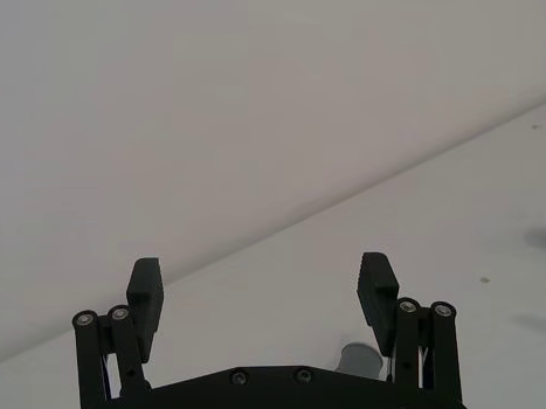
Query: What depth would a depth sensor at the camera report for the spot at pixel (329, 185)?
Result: 47.7 centimeters
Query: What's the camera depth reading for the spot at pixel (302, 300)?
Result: 33.9 centimeters
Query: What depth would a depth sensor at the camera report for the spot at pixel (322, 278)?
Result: 36.0 centimeters
